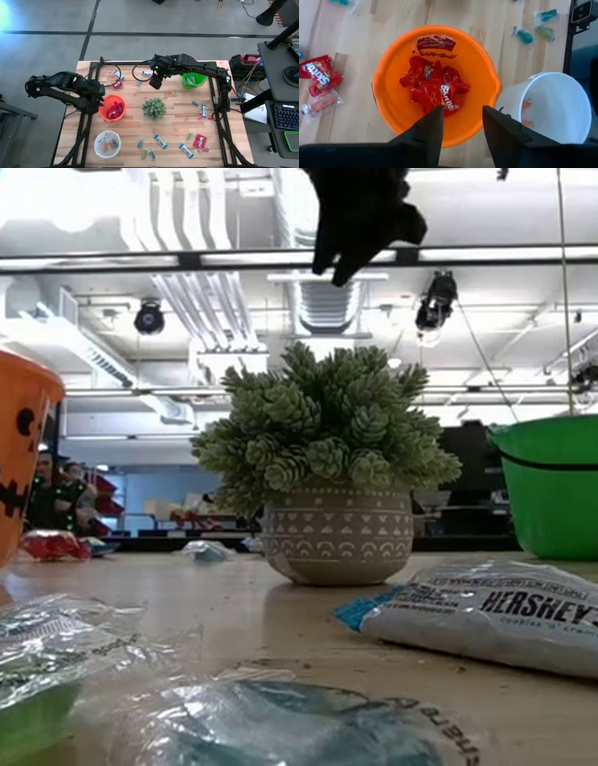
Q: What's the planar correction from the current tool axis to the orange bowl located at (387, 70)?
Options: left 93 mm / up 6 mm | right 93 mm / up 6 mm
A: left 93 mm / up 6 mm
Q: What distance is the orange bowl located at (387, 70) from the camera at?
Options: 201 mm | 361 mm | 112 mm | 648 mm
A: 201 mm
